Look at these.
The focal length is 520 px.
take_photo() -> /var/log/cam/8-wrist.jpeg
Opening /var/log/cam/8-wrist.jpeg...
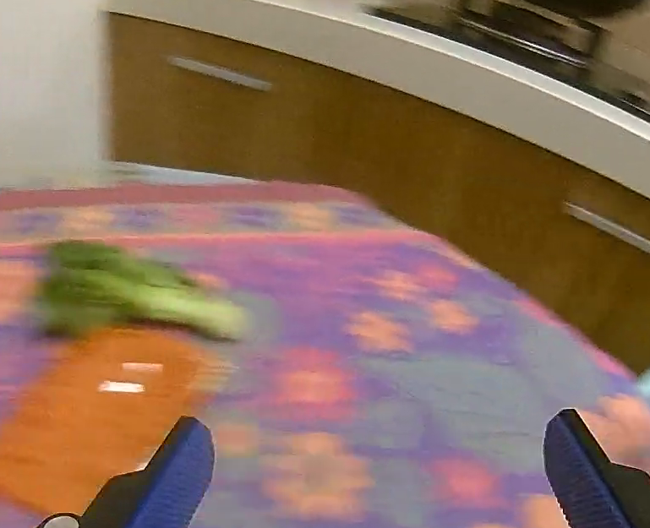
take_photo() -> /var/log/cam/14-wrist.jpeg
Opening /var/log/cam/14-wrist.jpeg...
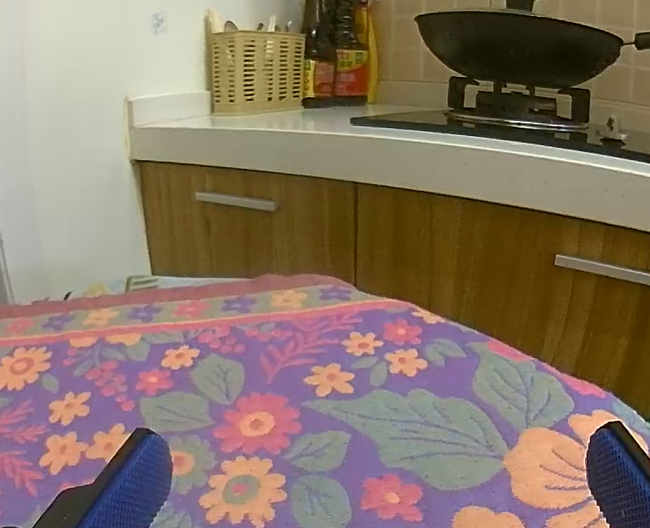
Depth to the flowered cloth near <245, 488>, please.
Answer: Roughly 0.221 m
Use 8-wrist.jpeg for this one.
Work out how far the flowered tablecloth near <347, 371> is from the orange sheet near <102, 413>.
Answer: Roughly 0.121 m
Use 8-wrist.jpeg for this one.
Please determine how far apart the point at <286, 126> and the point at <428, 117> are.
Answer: Roughly 0.166 m
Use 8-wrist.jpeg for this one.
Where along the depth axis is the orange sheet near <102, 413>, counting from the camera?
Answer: Roughly 0.197 m
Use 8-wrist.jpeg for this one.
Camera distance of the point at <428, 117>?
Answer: Roughly 0.482 m
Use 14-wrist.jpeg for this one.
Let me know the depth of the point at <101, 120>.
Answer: Roughly 0.698 m
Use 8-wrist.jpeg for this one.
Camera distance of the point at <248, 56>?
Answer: Roughly 0.545 m
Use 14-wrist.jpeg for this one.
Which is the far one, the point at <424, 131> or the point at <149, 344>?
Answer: The point at <424, 131>
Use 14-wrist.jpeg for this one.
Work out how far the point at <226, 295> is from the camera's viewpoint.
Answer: Roughly 0.419 m
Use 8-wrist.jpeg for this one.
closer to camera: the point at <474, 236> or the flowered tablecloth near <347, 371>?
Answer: The flowered tablecloth near <347, 371>
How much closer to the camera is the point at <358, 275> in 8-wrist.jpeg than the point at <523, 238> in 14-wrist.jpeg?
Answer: 0.155 m
